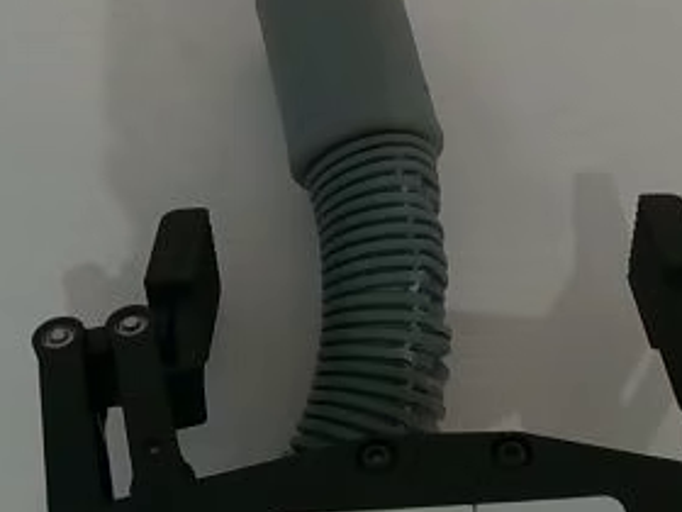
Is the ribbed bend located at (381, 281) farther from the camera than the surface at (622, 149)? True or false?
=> false
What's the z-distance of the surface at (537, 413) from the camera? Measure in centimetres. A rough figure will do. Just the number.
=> 16
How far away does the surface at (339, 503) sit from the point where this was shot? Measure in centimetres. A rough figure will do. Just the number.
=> 11
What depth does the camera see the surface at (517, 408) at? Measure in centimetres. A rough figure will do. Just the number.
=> 16
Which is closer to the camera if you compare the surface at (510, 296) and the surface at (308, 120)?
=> surface at (308, 120)
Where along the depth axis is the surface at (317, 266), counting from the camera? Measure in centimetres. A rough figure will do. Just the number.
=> 17
